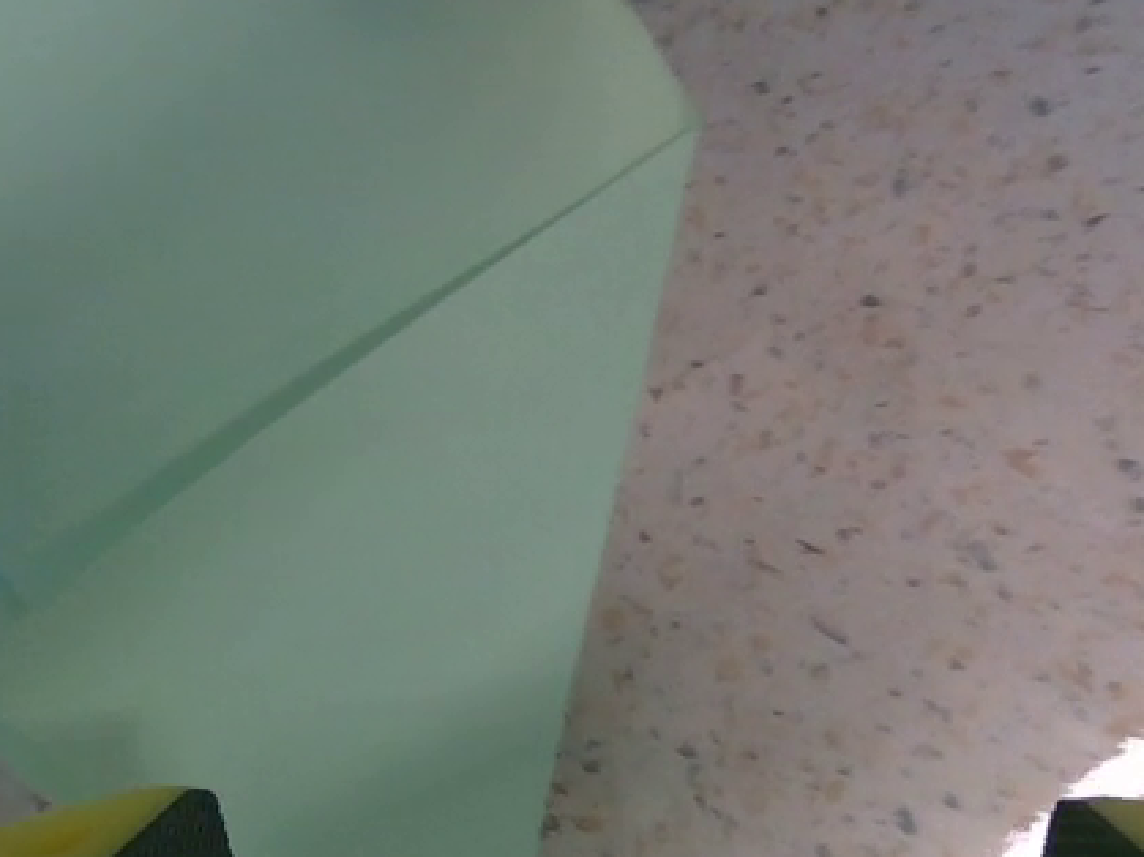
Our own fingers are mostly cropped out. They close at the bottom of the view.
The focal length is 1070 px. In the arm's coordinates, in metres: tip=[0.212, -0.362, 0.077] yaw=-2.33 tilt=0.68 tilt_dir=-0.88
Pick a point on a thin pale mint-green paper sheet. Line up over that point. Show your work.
Thin pale mint-green paper sheet: pixel (118, 143)
Going straight down, the gripper lands at: (593, 776)
Error right in the picture: about -0.054 m
Error up in the picture: about 0.069 m
Picture right, in the arm's axes = (cos(yaw), sin(yaw)) = (cos(-2.33), sin(-2.33)) = (-0.688, -0.725)
Picture up, in the arm's axes = (-sin(yaw), cos(yaw)) = (0.725, -0.688)
Move = error right * picture right + error up * picture up = -0.054 * (-0.688, -0.725) + 0.069 * (0.725, -0.688) = (0.087, -0.008) m
Target = tip + move = (0.212, -0.362) + (0.087, -0.008) = (0.299, -0.370) m
Length of the move = sqrt(0.087^2 + (-0.008)^2) = 0.087 m
Already lined up (within 0.02 m)? 0.087 >= 0.02, so no
